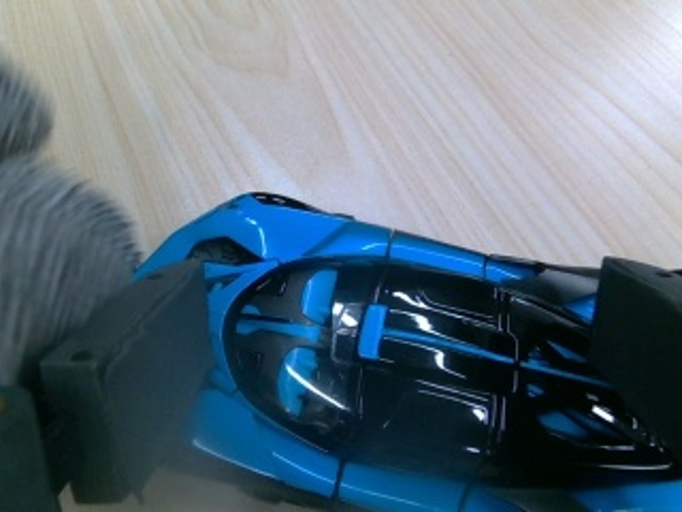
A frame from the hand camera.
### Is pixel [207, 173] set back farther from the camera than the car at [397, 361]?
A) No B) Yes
B) Yes

